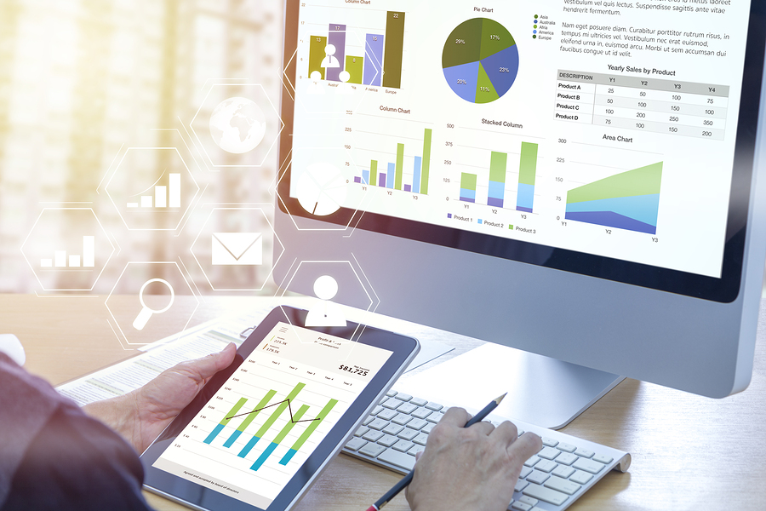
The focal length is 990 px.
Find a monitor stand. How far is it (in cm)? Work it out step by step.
Location: (517, 378)
Endpoints: (404, 376), (624, 378)
Size in the image = √((624 - 404)² + (378 - 376)²) = 220 px
True size ≈ 21.0 cm
Distance from the camera = focal length × true size / size in the image = 990 × 21.0 / 220 = 94.5 cm
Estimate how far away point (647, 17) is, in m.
0.788
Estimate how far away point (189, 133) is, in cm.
65.8
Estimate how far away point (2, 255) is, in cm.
69.0
